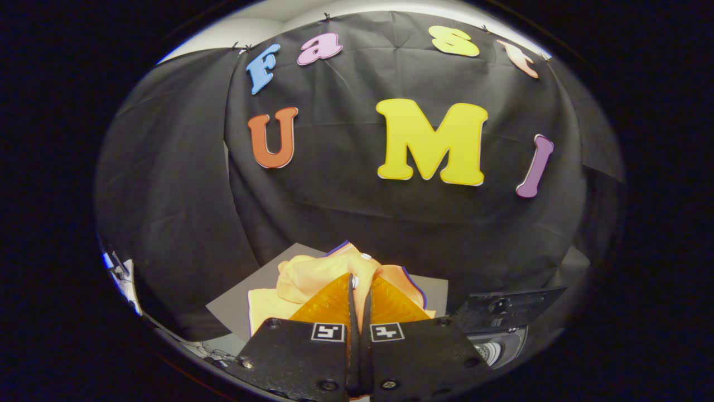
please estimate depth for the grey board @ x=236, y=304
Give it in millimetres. It's about 185 mm away.
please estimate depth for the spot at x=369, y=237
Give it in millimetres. It's about 701 mm away.
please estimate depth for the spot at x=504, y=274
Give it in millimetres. It's about 570 mm away.
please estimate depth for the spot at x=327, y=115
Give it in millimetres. It's about 560 mm away.
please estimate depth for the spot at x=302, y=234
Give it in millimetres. It's about 805 mm away.
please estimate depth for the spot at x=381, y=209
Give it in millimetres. It's about 642 mm away.
